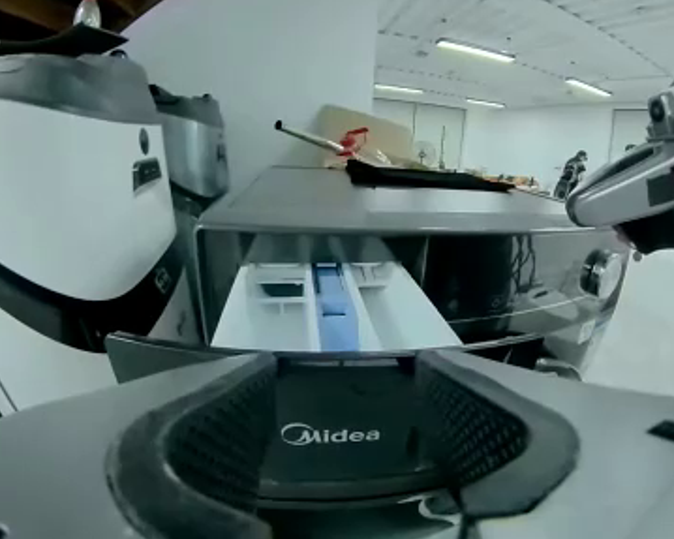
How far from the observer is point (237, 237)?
237mm

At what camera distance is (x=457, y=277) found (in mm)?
260

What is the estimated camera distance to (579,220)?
0.544 feet

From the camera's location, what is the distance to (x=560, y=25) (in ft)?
6.084

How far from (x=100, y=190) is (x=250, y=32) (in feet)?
4.446

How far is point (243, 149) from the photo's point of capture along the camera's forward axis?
1.433 meters

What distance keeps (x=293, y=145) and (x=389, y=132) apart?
22.16 inches

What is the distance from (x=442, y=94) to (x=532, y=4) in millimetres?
2771

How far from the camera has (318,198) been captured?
0.344 m

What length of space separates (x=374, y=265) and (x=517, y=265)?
153mm

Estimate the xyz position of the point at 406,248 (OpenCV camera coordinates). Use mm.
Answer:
(63, -18, 251)

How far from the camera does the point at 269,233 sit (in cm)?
23.5

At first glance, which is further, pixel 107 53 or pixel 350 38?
pixel 350 38

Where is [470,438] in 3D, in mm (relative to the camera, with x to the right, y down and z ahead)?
(36, 48, 70)

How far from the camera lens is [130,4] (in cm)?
85.6

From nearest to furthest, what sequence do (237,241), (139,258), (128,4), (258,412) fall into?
(258,412), (237,241), (139,258), (128,4)

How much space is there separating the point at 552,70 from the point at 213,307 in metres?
5.369

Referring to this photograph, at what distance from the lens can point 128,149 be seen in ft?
1.352

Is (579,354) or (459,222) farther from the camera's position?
(579,354)

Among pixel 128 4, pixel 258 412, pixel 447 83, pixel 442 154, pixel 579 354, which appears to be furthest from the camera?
pixel 442 154

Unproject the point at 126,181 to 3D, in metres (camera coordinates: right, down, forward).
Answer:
(-0.371, -0.141, 0.418)

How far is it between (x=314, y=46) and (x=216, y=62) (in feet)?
1.770

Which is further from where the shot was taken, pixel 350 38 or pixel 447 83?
pixel 447 83
